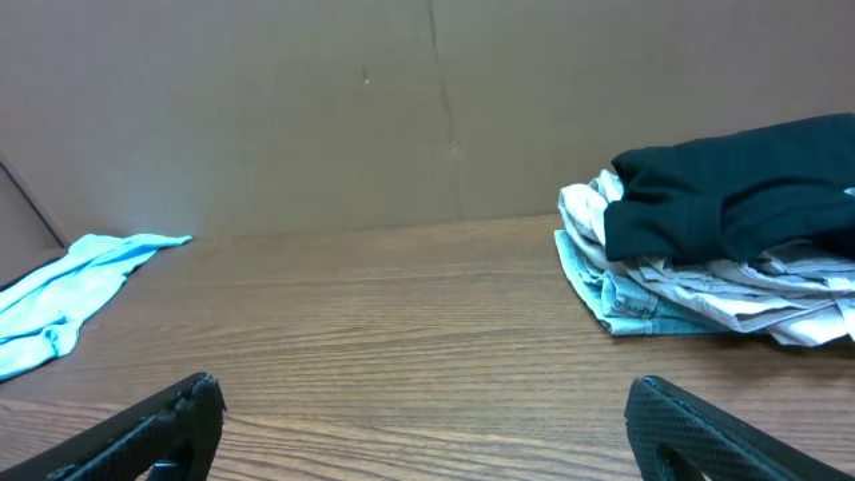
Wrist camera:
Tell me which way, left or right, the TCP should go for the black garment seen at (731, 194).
right

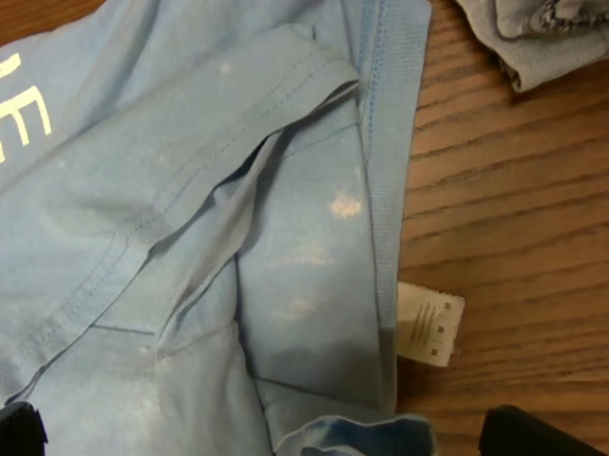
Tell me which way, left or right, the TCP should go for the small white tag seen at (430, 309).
right

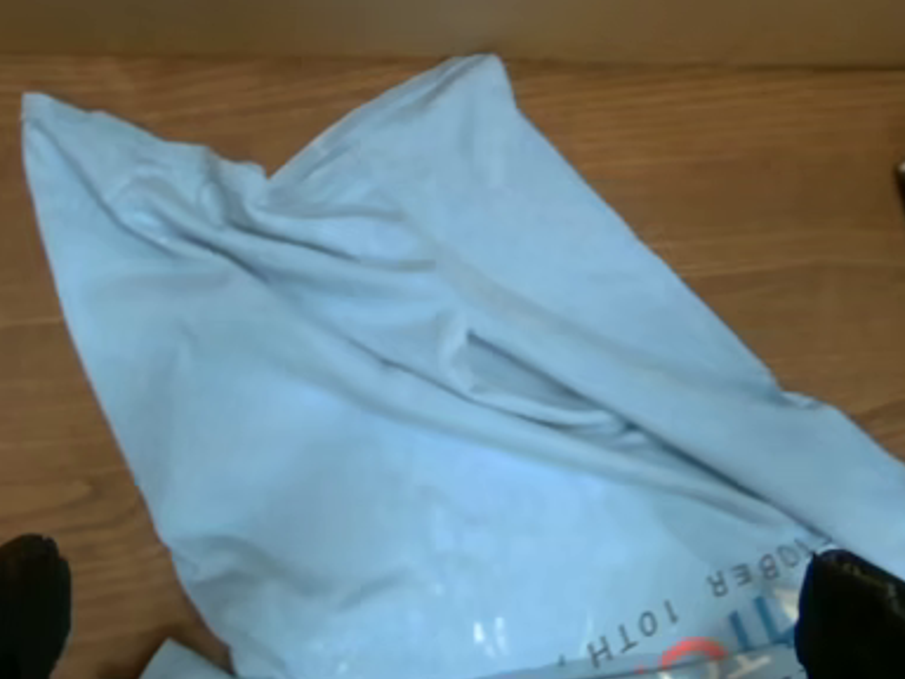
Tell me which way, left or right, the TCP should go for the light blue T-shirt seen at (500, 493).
right

